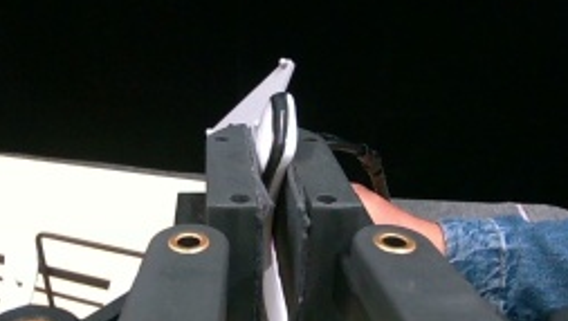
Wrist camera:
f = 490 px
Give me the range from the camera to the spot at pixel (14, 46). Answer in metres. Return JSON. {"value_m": 1.191}
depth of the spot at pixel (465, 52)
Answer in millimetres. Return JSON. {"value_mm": 1087}
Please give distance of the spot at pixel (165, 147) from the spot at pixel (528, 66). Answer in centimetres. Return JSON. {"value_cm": 87.6}
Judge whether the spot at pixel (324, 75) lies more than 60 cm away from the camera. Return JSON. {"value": true}
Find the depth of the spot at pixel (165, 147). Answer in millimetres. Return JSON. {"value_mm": 1305}
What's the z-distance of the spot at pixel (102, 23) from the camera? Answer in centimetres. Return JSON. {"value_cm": 112.0}
